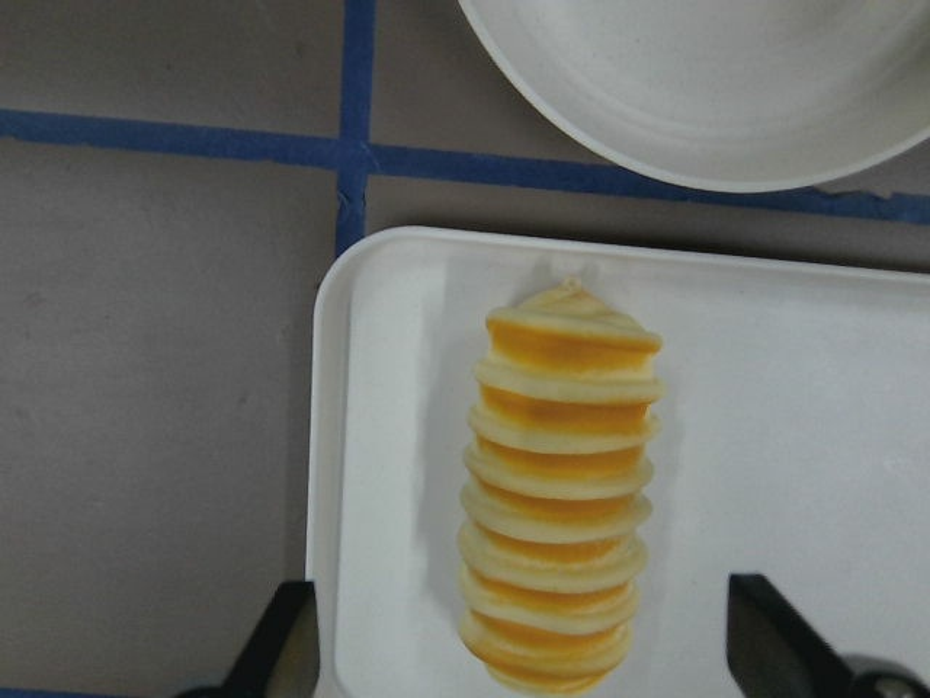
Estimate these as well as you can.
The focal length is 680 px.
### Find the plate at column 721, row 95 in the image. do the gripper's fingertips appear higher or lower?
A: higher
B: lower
B

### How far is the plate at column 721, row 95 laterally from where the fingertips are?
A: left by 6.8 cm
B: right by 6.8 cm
B

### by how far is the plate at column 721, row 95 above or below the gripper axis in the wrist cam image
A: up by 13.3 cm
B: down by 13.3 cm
A

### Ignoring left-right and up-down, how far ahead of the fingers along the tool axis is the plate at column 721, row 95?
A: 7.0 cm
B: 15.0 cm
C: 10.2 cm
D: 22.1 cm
A

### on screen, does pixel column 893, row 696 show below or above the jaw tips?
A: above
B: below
B

